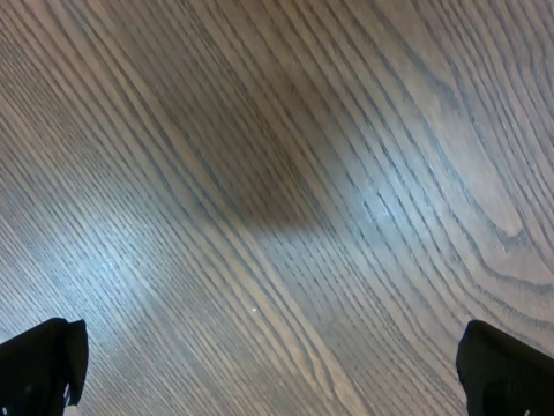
Which is closest to the camera between the surface at (262,305) and the surface at (349,97)? The surface at (349,97)
Which is closest to the camera between the surface at (99,311) and the surface at (267,21)? The surface at (267,21)
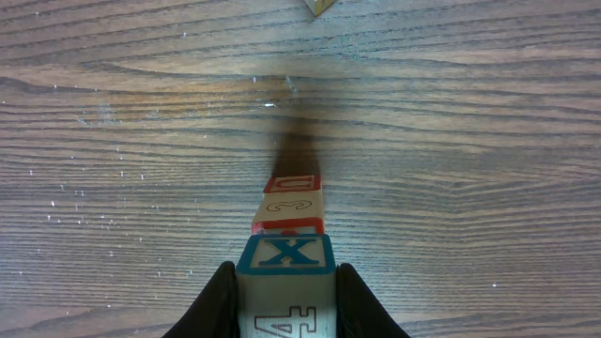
Which is closest to the camera between the surface at (336,34) and the surface at (175,166)? The surface at (336,34)
Which is closest to the camera between the surface at (289,251) and the surface at (72,165)? The surface at (289,251)
